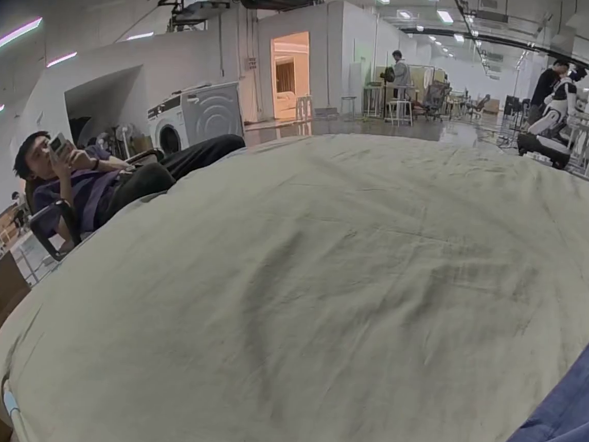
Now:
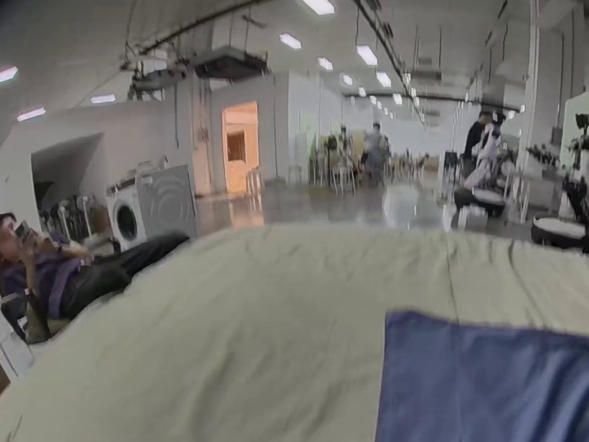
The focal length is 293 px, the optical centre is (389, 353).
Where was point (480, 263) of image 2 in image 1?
[567, 192]
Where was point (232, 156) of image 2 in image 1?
[280, 86]
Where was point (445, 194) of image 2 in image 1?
[506, 139]
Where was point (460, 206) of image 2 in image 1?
[523, 151]
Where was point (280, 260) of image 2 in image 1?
[350, 159]
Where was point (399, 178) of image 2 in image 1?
[457, 117]
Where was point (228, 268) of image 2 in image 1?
[289, 165]
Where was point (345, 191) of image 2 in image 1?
[402, 123]
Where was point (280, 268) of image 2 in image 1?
[351, 166]
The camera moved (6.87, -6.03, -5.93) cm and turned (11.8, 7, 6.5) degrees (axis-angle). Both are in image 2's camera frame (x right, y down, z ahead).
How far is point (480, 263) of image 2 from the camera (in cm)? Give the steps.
Same point in image 1: (567, 192)
Lens distortion: too large to triangulate
Depth by eye ≈ 69.6 cm
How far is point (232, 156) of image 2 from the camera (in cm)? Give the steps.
Same point in image 1: (280, 86)
Lens distortion: too large to triangulate
Depth by eye ≈ 531.1 cm
